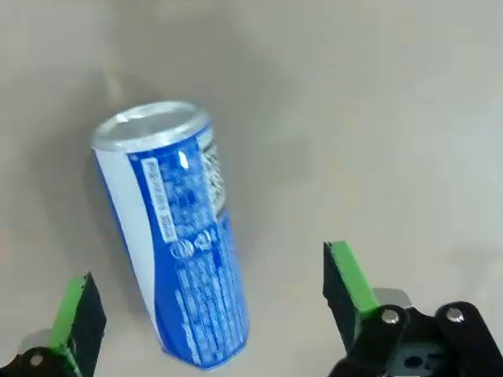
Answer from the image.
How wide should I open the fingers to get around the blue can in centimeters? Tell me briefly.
4.9cm wide.

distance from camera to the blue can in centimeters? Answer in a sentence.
I'd estimate 17.5cm.

